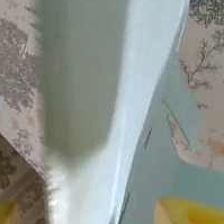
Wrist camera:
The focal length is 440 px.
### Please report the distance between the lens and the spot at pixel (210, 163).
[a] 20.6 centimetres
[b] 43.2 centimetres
b

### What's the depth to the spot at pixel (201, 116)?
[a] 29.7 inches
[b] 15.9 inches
b

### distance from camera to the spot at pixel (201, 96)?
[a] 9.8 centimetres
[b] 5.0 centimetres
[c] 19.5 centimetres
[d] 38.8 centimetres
d

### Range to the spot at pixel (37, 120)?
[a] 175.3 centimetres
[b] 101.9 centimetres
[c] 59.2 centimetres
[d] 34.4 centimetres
c

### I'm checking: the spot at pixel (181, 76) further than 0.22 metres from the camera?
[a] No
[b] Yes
b

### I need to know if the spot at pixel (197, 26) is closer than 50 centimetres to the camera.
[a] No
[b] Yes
b

